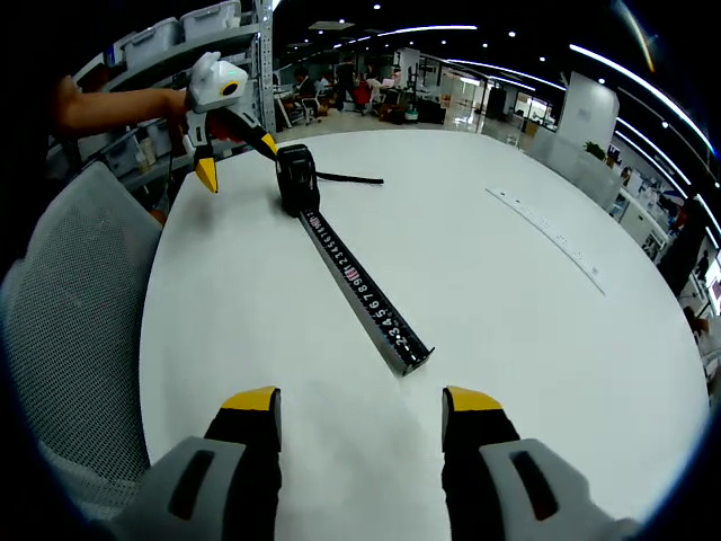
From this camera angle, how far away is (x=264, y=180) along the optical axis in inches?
15.16

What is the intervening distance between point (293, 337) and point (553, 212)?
557mm

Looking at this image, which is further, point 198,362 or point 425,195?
point 425,195

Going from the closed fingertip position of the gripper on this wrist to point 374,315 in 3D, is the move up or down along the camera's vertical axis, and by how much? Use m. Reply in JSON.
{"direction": "up", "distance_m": 0.032}

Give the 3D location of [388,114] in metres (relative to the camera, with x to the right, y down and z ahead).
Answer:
(0.453, -3.343, 4.015)

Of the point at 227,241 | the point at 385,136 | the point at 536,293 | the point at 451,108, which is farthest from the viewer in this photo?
the point at 451,108

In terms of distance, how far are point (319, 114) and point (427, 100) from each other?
231.7 centimetres

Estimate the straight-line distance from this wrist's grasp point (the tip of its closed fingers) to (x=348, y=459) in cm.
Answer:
6.3

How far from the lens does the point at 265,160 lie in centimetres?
46.2

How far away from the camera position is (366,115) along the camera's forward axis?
4420 millimetres

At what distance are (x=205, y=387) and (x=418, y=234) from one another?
0.922 ft

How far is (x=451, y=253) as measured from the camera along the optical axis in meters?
0.268

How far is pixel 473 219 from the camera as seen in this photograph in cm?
32.6

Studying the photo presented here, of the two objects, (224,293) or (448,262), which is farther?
(448,262)

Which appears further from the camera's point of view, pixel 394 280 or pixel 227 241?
pixel 227 241

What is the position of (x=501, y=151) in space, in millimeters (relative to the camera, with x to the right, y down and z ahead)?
(506, -470, 687)

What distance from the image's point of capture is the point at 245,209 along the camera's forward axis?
0.319 m

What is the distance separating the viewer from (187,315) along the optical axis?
19.1 cm

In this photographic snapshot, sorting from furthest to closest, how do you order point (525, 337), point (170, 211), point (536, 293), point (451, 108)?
point (451, 108) > point (170, 211) > point (536, 293) > point (525, 337)

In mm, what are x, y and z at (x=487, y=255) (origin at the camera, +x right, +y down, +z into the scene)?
(153, -29, 271)

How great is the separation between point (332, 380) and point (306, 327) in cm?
5.2

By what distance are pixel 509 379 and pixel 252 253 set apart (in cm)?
29.5

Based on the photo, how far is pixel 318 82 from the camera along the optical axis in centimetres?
368.6

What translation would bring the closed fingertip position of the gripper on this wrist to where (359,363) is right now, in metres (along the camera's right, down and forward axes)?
(-0.009, 0.005, 0.051)

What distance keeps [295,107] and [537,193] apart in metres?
4.646

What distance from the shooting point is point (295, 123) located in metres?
3.743

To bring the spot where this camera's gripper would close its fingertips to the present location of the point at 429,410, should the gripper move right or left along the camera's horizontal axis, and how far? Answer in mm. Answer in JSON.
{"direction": "right", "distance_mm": 43}
